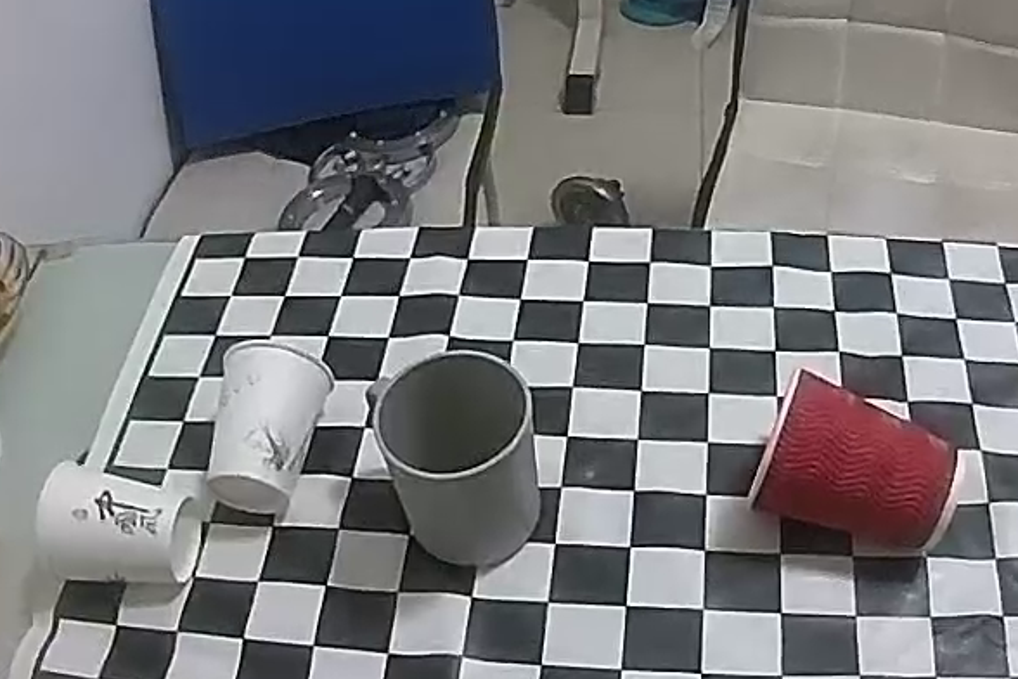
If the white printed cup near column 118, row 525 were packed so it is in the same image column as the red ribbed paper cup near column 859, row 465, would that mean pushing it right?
Yes.
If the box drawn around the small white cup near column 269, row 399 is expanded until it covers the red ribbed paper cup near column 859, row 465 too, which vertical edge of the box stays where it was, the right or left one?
Left.
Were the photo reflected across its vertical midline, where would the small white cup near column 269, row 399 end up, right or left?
Right.
